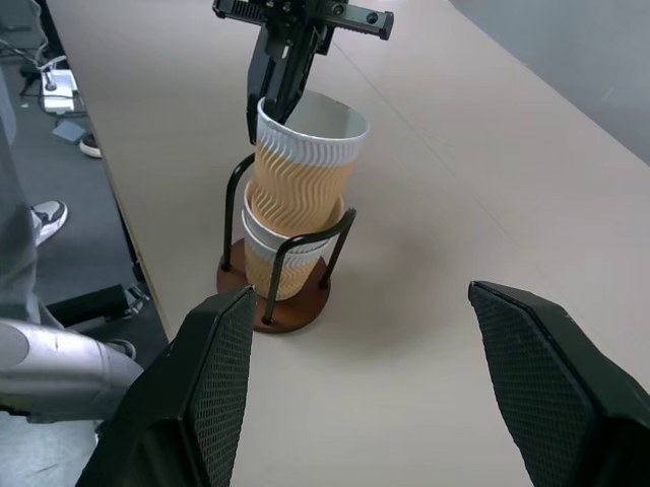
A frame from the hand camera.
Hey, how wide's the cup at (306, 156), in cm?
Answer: approx. 5.9cm
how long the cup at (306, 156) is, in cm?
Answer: approx. 9.3cm
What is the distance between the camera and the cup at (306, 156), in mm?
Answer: approx. 222mm
